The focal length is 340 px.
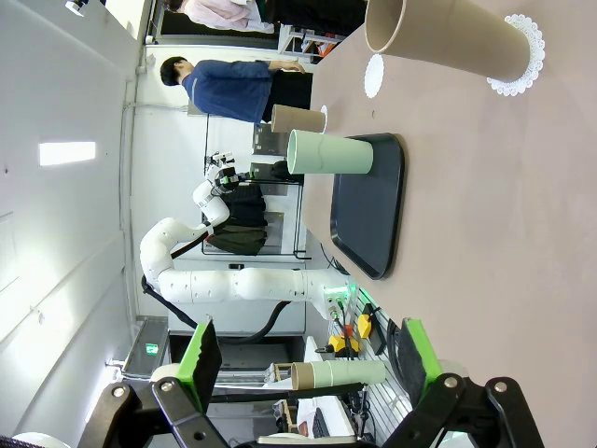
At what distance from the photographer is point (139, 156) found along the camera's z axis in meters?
3.688

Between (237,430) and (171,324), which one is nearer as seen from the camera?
(237,430)

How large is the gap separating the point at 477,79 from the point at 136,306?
460.1cm

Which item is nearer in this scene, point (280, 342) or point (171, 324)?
point (171, 324)

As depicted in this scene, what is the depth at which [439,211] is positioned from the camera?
1.415ft

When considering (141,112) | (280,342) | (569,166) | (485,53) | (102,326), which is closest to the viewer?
(569,166)

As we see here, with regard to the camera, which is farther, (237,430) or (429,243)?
(237,430)

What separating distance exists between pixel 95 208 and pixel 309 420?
8.963 feet

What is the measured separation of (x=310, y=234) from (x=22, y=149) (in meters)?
3.511

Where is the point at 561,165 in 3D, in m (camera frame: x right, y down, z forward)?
(0.233, -0.059, 0.235)

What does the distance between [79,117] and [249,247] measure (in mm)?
2699

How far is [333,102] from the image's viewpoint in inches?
35.35

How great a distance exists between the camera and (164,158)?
12.357 feet

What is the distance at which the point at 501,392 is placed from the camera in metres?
0.078

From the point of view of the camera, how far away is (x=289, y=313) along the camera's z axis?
15.024 ft

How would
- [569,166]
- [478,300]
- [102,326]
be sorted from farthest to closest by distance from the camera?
[102,326], [478,300], [569,166]

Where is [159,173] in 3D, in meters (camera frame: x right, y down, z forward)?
(-1.699, -0.706, 3.796)

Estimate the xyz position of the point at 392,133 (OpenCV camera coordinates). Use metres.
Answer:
(0.162, -0.174, 0.565)

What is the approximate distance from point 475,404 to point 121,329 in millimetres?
4238

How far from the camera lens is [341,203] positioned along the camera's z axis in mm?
820

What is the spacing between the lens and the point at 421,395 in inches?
3.64

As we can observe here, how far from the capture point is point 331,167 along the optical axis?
0.633 metres

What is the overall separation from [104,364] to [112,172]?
2040 mm
